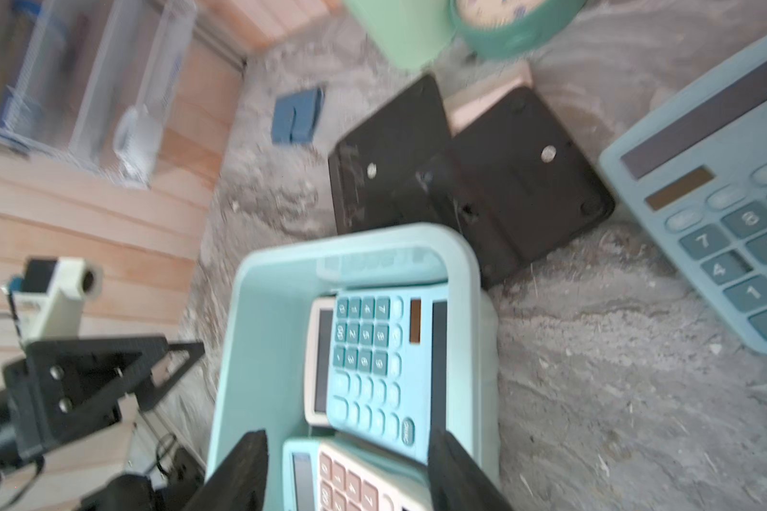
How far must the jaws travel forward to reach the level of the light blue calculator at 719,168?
14.1 centimetres
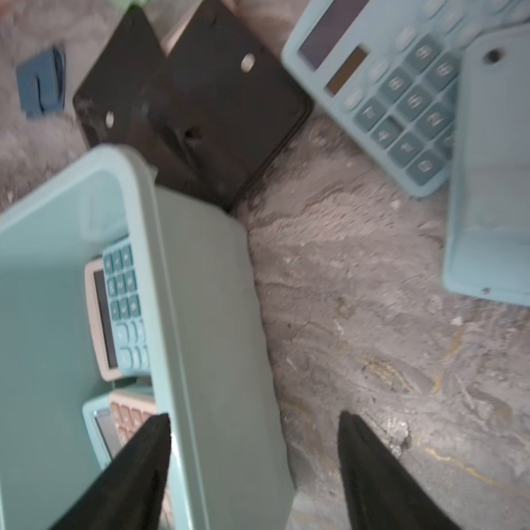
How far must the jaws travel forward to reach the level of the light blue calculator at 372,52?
18.3 centimetres
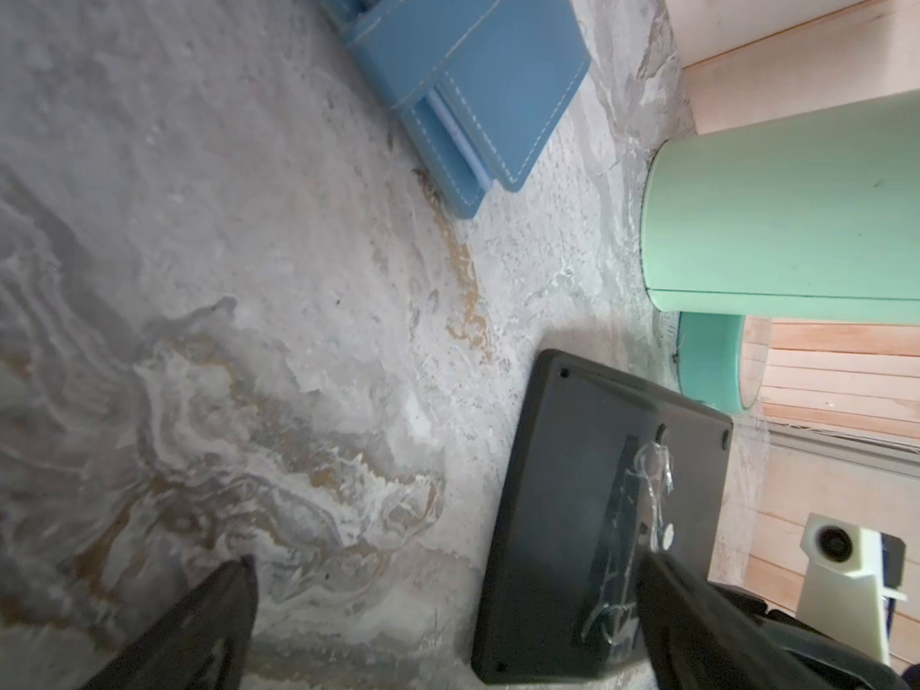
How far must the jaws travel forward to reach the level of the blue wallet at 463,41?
7.2 centimetres
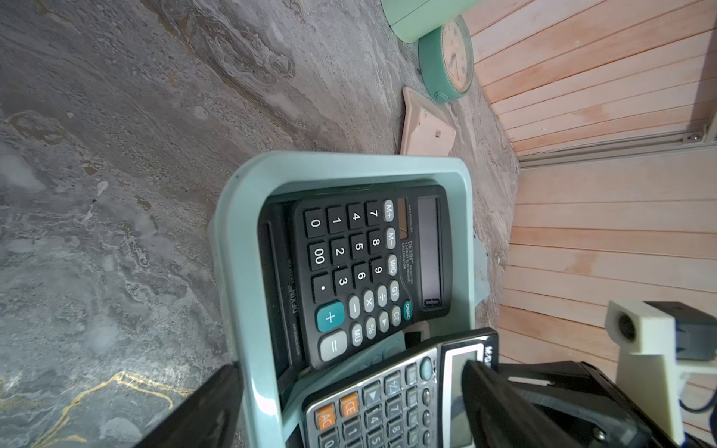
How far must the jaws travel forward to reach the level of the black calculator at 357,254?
9.6 centimetres
